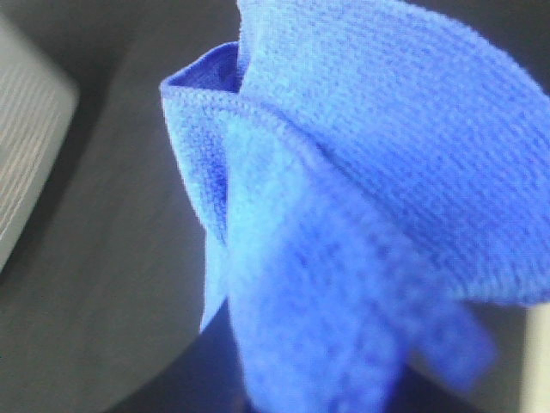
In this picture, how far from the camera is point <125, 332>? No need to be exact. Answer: 0.50 m.
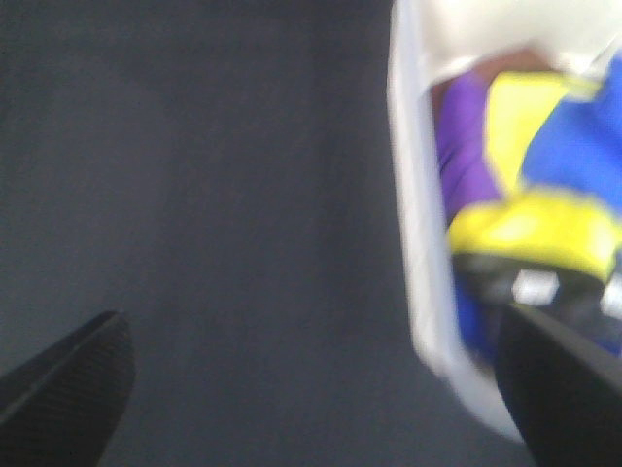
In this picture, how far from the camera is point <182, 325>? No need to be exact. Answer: 0.47 m.
